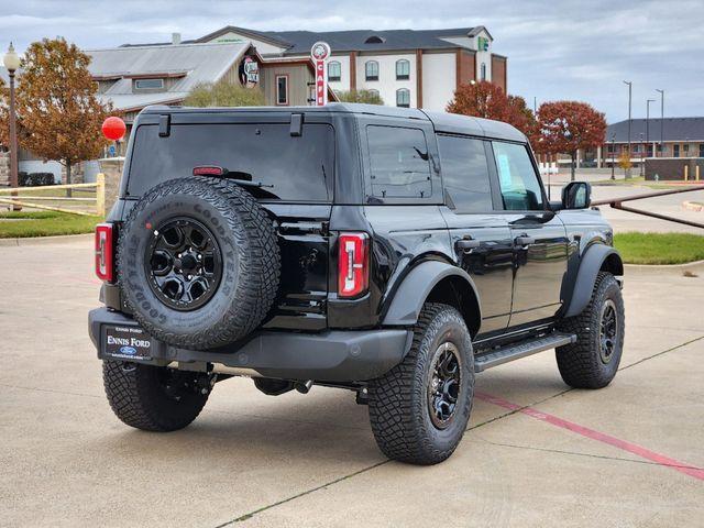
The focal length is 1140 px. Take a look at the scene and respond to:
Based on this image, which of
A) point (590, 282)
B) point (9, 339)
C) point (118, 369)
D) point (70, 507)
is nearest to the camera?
point (70, 507)

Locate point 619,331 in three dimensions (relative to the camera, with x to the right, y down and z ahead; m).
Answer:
(2.13, 0.54, 9.05)

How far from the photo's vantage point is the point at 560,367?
8.70 m

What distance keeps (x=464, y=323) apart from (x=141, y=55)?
7023 centimetres

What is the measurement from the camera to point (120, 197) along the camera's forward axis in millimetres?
6684

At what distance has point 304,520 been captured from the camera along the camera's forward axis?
529cm

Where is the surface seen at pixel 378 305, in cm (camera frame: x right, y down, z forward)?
(14, 22, 605)

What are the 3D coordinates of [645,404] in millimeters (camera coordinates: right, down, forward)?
(2087, 999, 8117)

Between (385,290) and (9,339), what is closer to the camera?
(385,290)

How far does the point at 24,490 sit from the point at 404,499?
6.35 feet

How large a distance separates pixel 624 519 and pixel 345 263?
1865 mm

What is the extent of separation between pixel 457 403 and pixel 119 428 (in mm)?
2218

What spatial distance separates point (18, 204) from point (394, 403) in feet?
82.6

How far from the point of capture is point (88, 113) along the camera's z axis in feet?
173

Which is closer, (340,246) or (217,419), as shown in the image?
(340,246)

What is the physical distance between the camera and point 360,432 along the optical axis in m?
7.21

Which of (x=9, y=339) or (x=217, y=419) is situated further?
(x=9, y=339)

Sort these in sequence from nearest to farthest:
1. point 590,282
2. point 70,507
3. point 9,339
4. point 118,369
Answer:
point 70,507 → point 118,369 → point 590,282 → point 9,339

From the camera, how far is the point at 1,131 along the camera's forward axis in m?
55.3

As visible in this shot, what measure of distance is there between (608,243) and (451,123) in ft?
8.32

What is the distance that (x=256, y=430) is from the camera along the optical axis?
23.7 feet

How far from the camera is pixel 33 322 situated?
1193cm

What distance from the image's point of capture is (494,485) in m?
5.93
